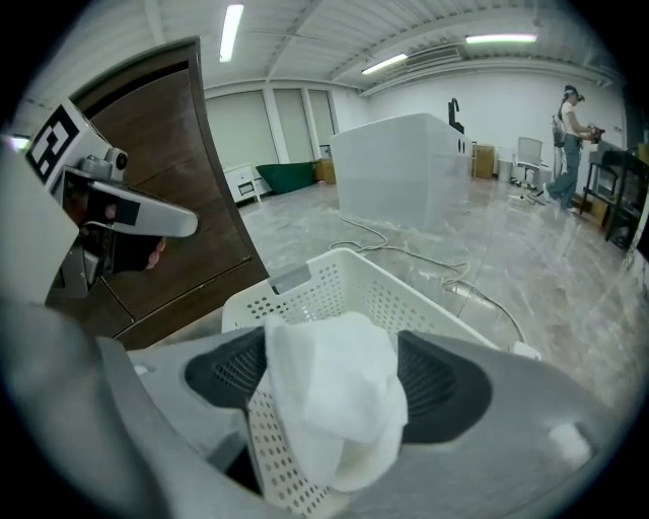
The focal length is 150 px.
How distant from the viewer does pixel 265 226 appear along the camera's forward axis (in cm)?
130.8

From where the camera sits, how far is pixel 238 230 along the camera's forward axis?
321mm

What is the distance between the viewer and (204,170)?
0.772 feet

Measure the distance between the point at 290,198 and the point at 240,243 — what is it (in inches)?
89.86

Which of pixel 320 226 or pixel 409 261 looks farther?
pixel 320 226

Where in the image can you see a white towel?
[336, 394]

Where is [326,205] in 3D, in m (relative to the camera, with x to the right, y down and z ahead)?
(-0.023, -0.508, 1.520)

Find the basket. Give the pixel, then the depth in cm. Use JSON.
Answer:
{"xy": [336, 289], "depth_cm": 33.6}

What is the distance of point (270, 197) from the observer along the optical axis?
124.61 inches

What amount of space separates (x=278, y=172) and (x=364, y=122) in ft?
12.01

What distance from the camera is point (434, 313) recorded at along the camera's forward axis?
157mm

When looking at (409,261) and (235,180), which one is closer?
(409,261)

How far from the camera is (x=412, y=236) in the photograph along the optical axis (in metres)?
0.71

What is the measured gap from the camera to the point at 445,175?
0.72m

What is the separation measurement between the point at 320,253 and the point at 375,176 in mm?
547

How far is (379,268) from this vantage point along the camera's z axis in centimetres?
23.0

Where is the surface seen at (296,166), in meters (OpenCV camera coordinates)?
(-0.672, -1.882, 2.980)

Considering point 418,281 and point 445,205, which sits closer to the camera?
point 418,281

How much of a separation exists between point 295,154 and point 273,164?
4.176ft
